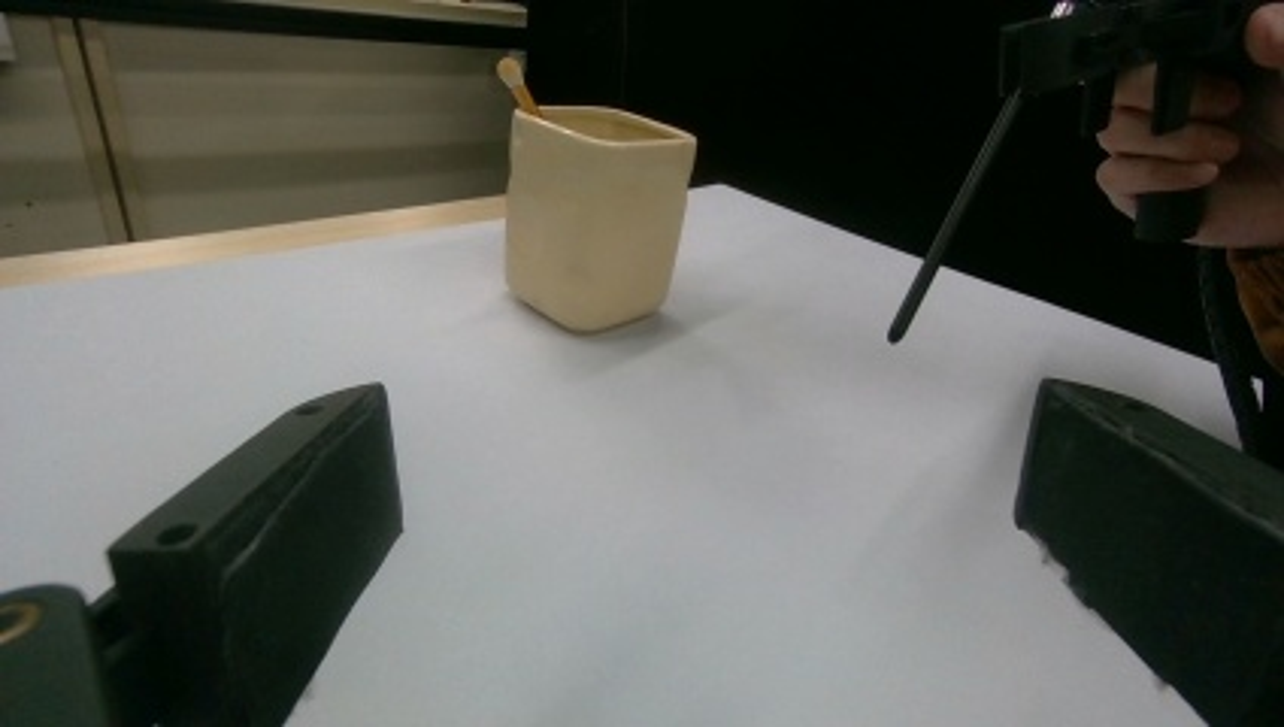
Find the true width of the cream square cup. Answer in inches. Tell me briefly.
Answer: My estimate is 3.9 in.
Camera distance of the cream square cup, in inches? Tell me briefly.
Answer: Its depth is about 12.6 in.
